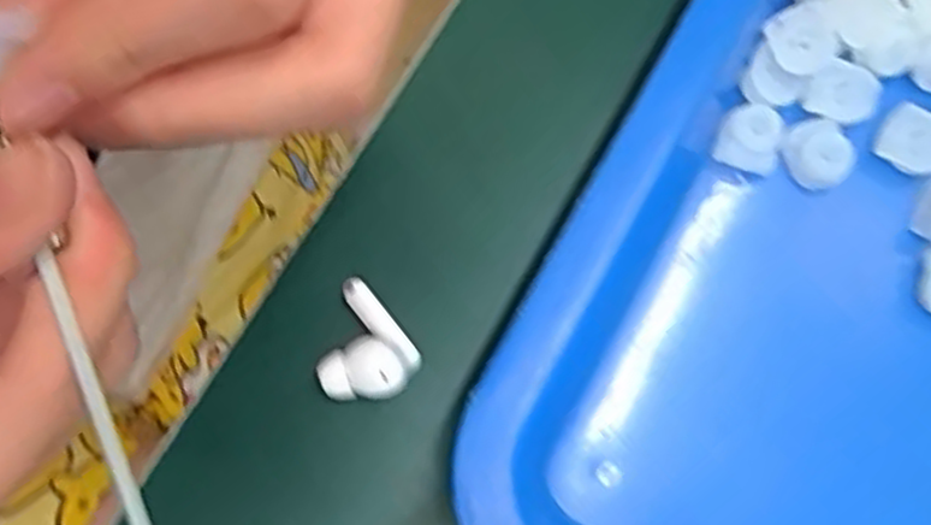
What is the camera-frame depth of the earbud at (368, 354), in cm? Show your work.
Opposite edges: (354, 276), (354, 400)
True size parallel to the image plane: about 3.2 cm
Size in pixels = 400 - 276 = 124 px
Focal length: about 860 px
Depth = focal length * true size / size in pixels = 860 * 3.2 / 124 = 22.2 cm
